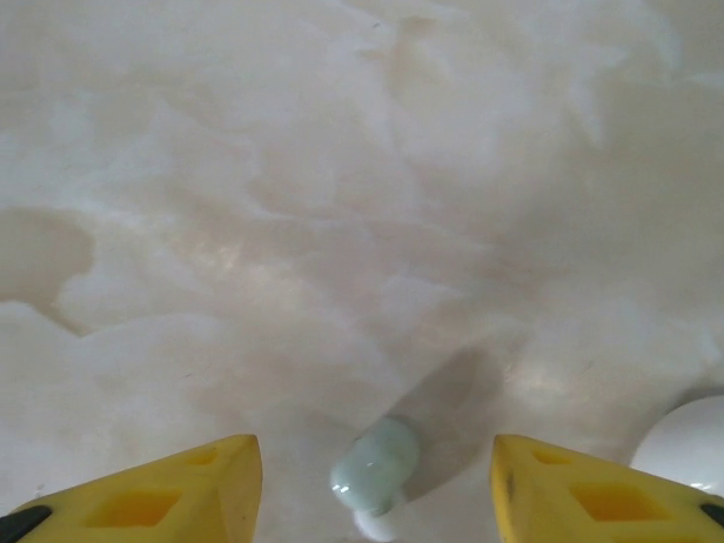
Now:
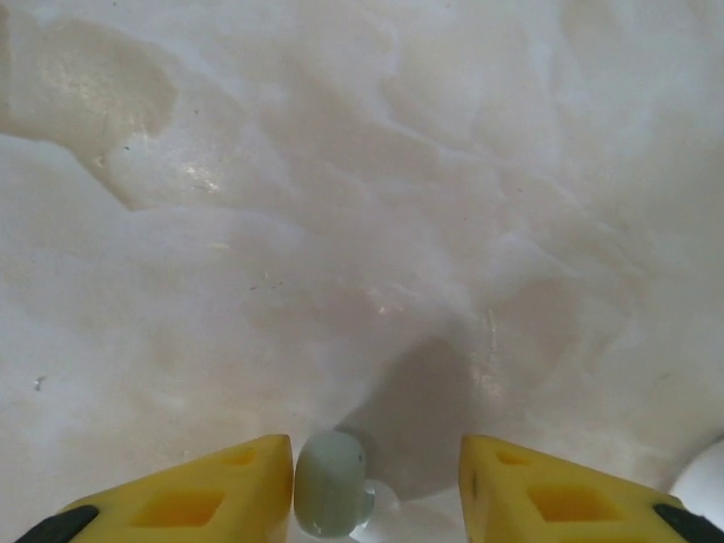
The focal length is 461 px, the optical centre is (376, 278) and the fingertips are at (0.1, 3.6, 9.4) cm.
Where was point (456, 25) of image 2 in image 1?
[299, 121]
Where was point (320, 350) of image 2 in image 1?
[252, 413]
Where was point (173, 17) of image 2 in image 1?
[79, 184]
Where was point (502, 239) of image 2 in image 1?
[388, 282]
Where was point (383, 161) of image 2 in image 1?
[267, 246]
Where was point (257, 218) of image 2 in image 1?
[178, 318]
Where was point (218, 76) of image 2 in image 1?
[122, 218]
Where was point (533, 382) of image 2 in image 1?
[461, 395]
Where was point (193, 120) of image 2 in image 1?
[111, 256]
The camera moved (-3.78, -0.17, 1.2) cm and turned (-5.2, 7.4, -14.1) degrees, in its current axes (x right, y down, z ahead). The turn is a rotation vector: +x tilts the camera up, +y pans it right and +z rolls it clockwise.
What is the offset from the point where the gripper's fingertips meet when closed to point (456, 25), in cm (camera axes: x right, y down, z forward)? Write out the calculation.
In image 1: (299, 121)
Lens distortion: small
Corrected for the turn = (299, 121) rotated by (5.2, -7.4, 14.1) degrees = (282, 46)
Disparity in x = 282 - 456 = -174 px
Pixels from centre = 282 - 376 = -94 px
Depth = (focal length × move right - pixels from centre × move ahead) / disparity = (461 × (-3.78) - (-94) × 1.2) / (-174) = (-1742.58 - (-112.8)) / (-174) = -1629.78 / (-174) = 9.4 cm
Right of the camera = (x - centre x) × depth / focal length = (456 - 376) × 9.4 / 461 = 1.6 cm
Down from the camera = (y - centre y) × depth / focal length = (25 - 278) × 9.4 / 461 = -5.2 cm
Offset = (right, down, depth) - fingertips = (1.6, -5.2, 9.4) - (0.1, 3.6, 9.4) = (1.5, -8.8, 0.0) cm
Would the fingertips close on that exact spot? no
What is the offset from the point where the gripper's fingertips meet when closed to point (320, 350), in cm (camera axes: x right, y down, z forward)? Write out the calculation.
In image 1: (252, 413)
Lens distortion: small
Corrected for the turn = (252, 413) rotated by (5.2, -7.4, 14.1) degrees = (164, 332)
Disparity in x = 164 - 320 = -156 px
Pixels from centre = 164 - 376 = -212 px
Depth = (focal length × move right - pixels from centre × move ahead) / disparity = (461 × (-3.78) - (-212) × 1.2) / (-156) = (-1742.58 - (-254.4)) / (-156) = -1488.18 / (-156) = 9.5 cm
Right of the camera = (x - centre x) × depth / focal length = (320 - 376) × 9.5 / 461 = -1.2 cm
Down from the camera = (y - centre y) × depth / focal length = (350 - 278) × 9.5 / 461 = 1.5 cm
Offset = (right, down, depth) - fingertips = (-1.2, 1.5, 9.5) - (0.1, 3.6, 9.4) = (-1.3, -2.1, 0.1) cm
Would the fingertips close on that exact spot? maybe
